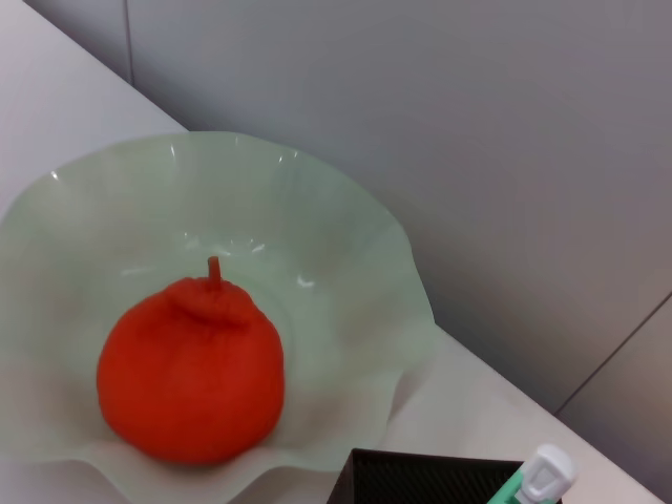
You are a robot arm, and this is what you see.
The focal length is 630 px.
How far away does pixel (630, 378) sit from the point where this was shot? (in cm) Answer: 36.2
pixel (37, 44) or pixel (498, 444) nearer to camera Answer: pixel (498, 444)
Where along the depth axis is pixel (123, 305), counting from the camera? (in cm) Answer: 34.8
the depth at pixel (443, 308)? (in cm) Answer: 42.1
